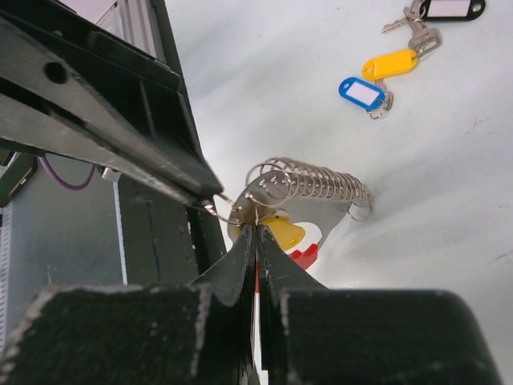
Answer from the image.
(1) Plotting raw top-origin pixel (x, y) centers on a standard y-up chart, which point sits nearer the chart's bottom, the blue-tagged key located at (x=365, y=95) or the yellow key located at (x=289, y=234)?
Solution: the blue-tagged key
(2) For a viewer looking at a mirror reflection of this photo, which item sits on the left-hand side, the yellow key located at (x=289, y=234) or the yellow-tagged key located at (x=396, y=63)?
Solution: the yellow-tagged key
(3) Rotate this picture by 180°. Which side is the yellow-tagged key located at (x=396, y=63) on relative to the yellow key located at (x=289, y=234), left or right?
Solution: left
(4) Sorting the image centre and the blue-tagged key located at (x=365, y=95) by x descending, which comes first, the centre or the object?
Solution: the object
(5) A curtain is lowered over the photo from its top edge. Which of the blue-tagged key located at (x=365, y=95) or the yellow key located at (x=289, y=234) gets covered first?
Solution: the blue-tagged key
